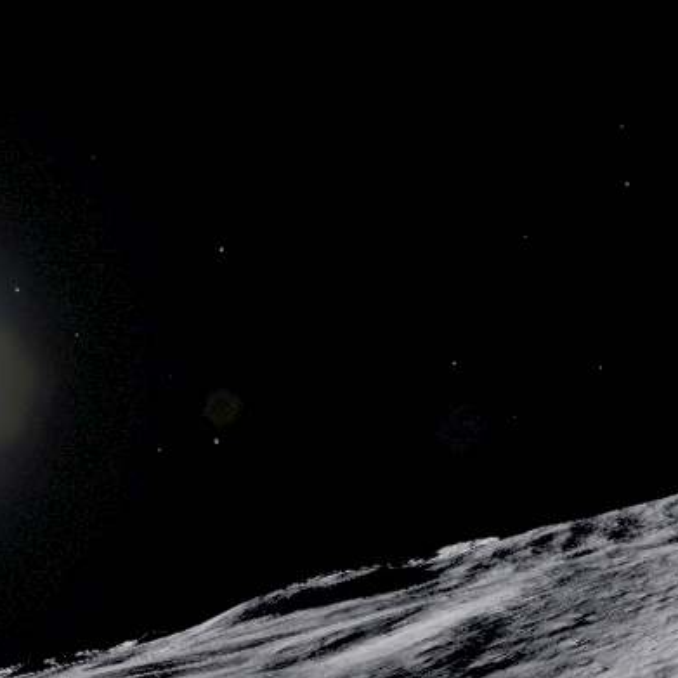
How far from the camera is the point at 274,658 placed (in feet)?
147

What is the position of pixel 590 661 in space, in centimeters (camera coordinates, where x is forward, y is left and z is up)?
(2037, -986, -1286)

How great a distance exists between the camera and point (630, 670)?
18215 mm

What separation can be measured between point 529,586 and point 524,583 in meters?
5.01

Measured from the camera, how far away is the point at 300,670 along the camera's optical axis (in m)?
34.3

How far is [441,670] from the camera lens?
79.1 ft

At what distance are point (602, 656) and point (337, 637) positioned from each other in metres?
32.5

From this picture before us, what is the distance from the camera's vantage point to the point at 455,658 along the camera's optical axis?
2563 cm

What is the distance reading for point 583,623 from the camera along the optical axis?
26.6 metres

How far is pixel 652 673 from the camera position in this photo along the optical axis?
683 inches

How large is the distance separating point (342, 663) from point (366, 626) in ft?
60.4

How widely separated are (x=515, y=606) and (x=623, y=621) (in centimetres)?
1188

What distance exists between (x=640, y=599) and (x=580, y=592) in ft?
22.5

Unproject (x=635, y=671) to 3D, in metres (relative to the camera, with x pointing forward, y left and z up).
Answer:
(17.90, -10.23, -11.67)

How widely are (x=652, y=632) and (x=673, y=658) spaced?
4702mm

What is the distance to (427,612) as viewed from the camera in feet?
154

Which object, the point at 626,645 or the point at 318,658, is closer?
the point at 626,645

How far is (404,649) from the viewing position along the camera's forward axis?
30.8m

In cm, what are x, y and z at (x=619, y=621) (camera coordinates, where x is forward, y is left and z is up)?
(2536, -1353, -1390)
